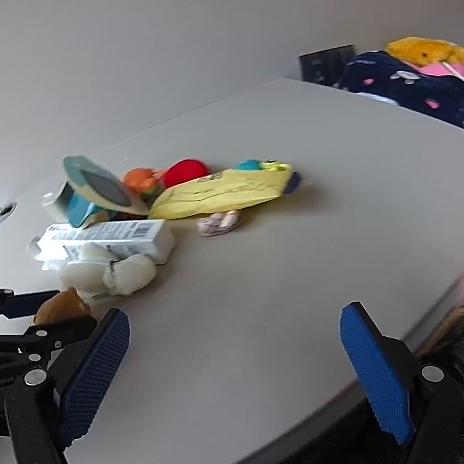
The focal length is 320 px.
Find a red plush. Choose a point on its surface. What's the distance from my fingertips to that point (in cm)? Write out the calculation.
Where the fingertips would meet: at (237, 315), depth ≈ 12.9 cm
Red plush: at (188, 168), depth ≈ 32.2 cm
Ahead = object depth - fingertip depth = 32.2 - 12.9 = 19.3 cm
Right of the fingertips ≈ -4.8 cm
Down from the fingertips ≈ -9.7 cm
Total distance = √(ahead² + right² + down²) = √(19.3² + (-4.8)² + (-9.7)²) = 22.1 cm
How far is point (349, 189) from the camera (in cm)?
27.5
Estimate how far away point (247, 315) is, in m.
0.199
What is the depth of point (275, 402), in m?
0.151
